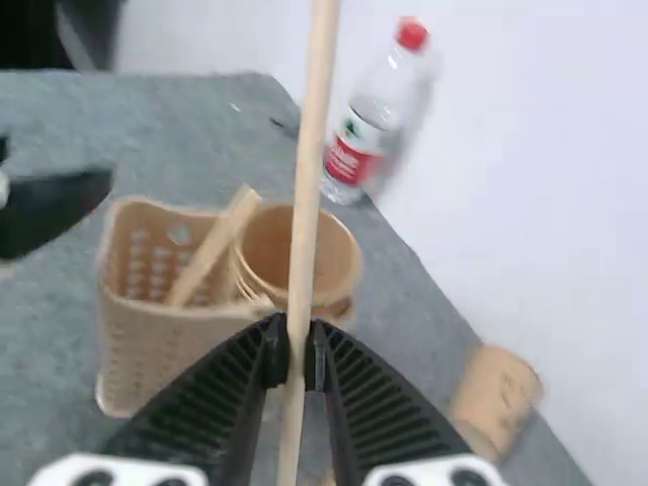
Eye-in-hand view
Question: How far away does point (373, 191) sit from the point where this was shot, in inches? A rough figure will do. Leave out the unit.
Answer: 25

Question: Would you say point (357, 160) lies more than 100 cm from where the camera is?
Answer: No

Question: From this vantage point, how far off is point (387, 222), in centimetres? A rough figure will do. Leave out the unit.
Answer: 63

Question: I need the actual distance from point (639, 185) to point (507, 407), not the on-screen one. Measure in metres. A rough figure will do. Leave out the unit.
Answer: 0.23

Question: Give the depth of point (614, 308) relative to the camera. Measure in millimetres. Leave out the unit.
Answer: 438

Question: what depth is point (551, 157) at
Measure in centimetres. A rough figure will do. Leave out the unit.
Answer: 46

